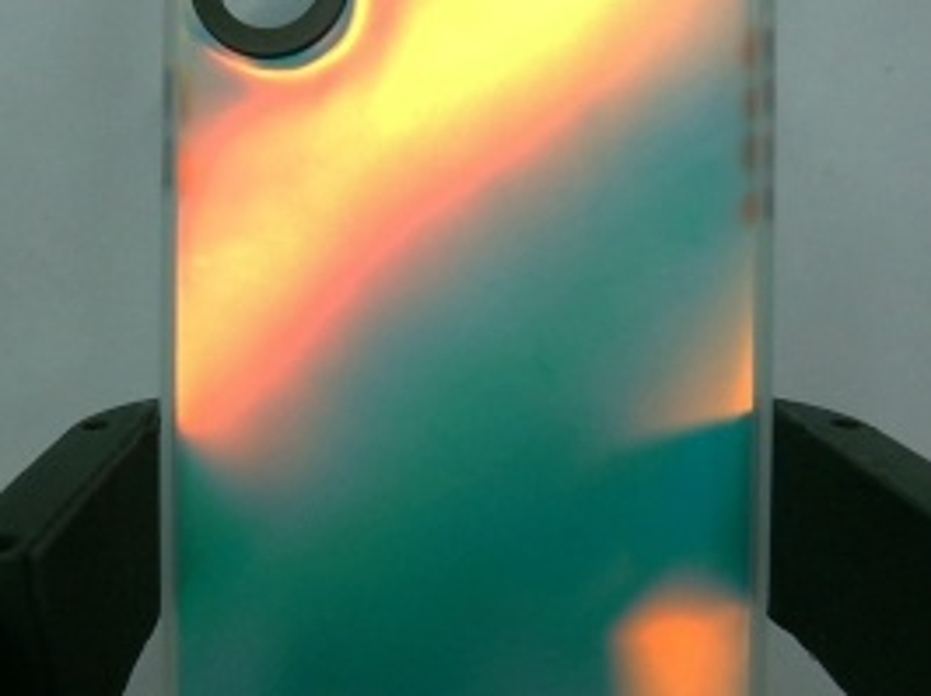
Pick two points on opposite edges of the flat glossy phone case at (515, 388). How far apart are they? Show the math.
Actual size ≈ 6.2 cm
Edges: (173, 388), (757, 388)
Size in the image = 757 − 173 = 584 px
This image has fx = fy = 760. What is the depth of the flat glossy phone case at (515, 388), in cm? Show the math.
Distance from the camera = focal length × actual size / size in the image = 760 × 6.2 / 584 = 8.1 cm
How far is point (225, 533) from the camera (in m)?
0.08
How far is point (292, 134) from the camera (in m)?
0.08
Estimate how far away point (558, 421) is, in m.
0.08
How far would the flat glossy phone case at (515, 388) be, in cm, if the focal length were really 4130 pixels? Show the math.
Distance from the camera = focal length × actual size / size in the image = 4130 × 6.2 / 584 = 43.8 cm
